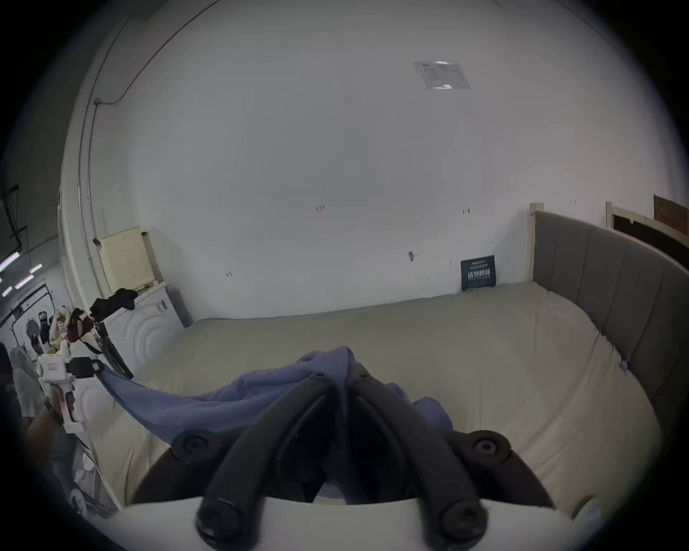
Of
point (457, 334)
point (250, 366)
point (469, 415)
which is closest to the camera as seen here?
point (469, 415)

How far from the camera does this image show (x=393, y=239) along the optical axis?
82.0 cm

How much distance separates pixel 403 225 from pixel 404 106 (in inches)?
19.96

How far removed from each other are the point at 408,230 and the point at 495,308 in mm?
458

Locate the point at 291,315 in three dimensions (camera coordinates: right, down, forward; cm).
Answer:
(-28.1, 20.9, 104.6)

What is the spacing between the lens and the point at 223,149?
78.8 cm

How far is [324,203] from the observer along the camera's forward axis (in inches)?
32.12

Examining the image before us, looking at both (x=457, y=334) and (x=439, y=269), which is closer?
(x=457, y=334)

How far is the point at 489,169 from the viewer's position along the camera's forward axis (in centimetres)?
63.1

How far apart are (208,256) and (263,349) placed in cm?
69.4

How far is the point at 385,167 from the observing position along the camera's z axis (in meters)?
0.72

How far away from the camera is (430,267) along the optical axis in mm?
831

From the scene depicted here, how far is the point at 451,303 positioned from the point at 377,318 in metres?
0.30

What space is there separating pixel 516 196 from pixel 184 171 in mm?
1742

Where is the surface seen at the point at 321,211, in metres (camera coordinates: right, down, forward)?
(-0.096, -0.272, 0.830)

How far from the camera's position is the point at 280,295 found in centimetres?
101.5

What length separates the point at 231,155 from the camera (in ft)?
2.61

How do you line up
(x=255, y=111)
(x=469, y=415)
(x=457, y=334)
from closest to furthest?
(x=469, y=415)
(x=457, y=334)
(x=255, y=111)

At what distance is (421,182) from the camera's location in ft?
2.36

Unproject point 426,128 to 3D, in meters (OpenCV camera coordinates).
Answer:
(0.326, -0.585, 0.630)

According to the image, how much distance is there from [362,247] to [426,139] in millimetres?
529

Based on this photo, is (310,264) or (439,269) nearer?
(439,269)
